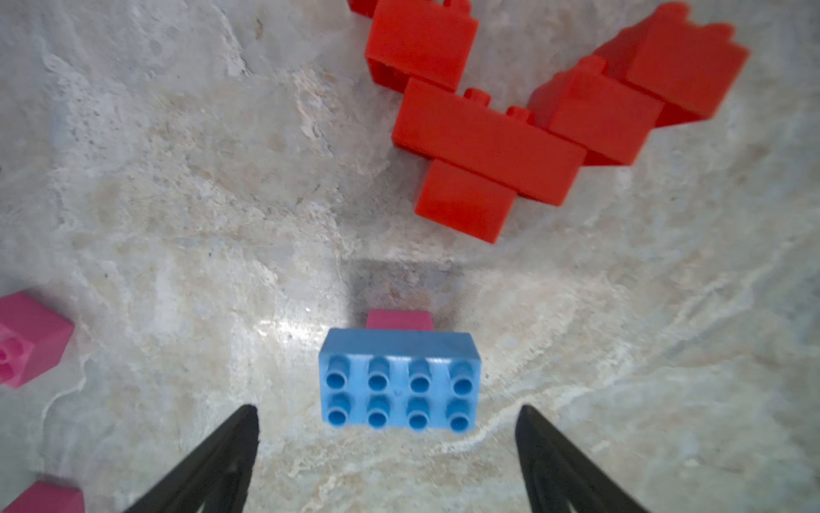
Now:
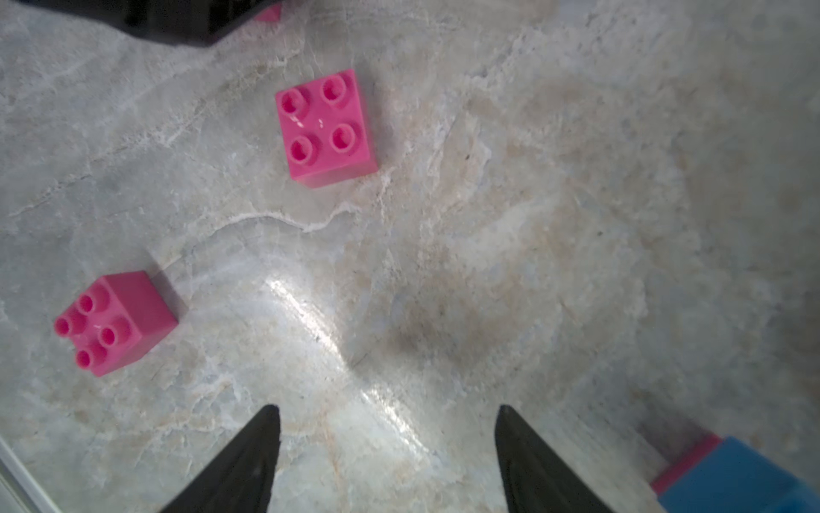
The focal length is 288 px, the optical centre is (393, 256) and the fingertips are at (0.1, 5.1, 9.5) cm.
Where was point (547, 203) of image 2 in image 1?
[169, 262]
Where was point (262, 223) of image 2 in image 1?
[57, 406]
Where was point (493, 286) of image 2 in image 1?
[193, 332]
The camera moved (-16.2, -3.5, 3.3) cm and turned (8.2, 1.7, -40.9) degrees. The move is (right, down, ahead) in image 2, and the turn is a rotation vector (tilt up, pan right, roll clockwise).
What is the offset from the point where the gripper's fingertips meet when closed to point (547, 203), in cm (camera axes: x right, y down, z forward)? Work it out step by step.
Match in image 1: (169, 262)
Lens distortion: small
Corrected for the turn = (169, 262) rotated by (-8.2, -1.7, 40.9) degrees = (199, 149)
Shift in x = 199 - 547 = -348 px
Pixels from centre = 199 - 393 = -194 px
Depth = (focal length · move right - pixels from centre · move ahead) / shift = (288 · (-16.2) - (-194) · 3.3) / (-348) = (-4665.6 - (-640.2)) / (-348) = -4025.4 / (-348) = 11.6 cm
Right of the camera = (x - centre x) · depth / focal length = (547 - 393) · 11.6 / 288 = 6.2 cm
Down from the camera = (y - centre y) · depth / focal length = (203 - 256) · 11.6 / 288 = -2.1 cm
Offset = (right, down, depth) - fingertips = (6.2, -2.1, 11.6) - (0.1, 5.1, 9.5) = (6.1, -7.2, 2.1) cm
Would the fingertips close on that exact spot? no
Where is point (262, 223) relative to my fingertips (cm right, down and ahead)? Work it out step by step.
Match in image 1: (57, 406)
Lens distortion: small
Corrected for the turn = (57, 406) rotated by (-8.2, -1.7, 40.9) degrees = (-3, 178)
Shift in x = -3 - 262 = -265 px
Pixels from centre = -3 - 393 = -396 px
Depth = (focal length · move right - pixels from centre · move ahead) / shift = (288 · (-16.2) - (-396) · 3.3) / (-265) = (-4665.6 - (-1306.8)) / (-265) = -3358.8 / (-265) = 12.7 cm
Right of the camera = (x - centre x) · depth / focal length = (262 - 393) · 12.7 / 288 = -5.8 cm
Down from the camera = (y - centre y) · depth / focal length = (223 - 256) · 12.7 / 288 = -1.5 cm
Offset = (right, down, depth) - fingertips = (-5.8, -1.5, 12.7) - (0.1, 5.1, 9.5) = (-5.9, -6.6, 3.2) cm
Would the fingertips close on that exact spot? no
